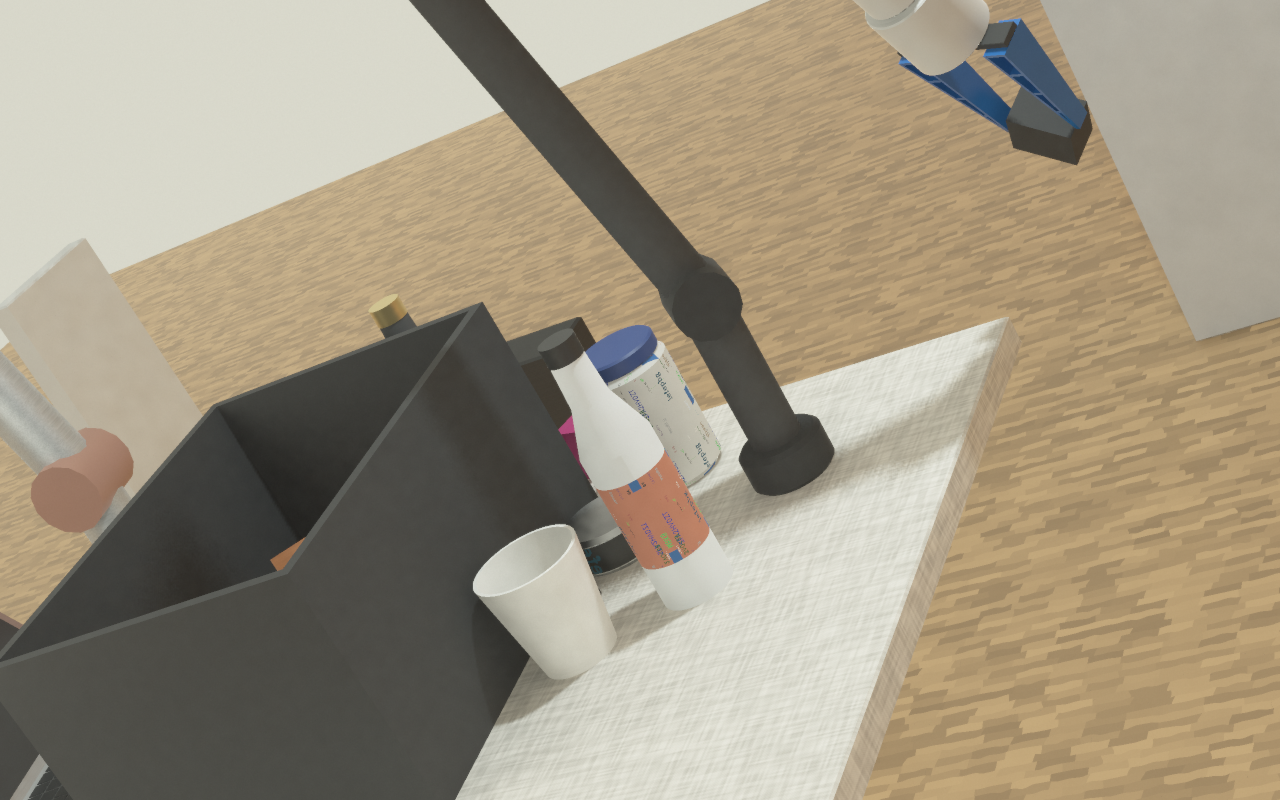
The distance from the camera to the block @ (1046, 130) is 168cm.
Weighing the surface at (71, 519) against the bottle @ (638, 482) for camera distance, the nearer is the bottle @ (638, 482).
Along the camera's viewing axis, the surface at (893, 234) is 421cm out.
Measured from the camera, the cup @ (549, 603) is 161cm away.
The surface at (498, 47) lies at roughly 160cm from the camera.
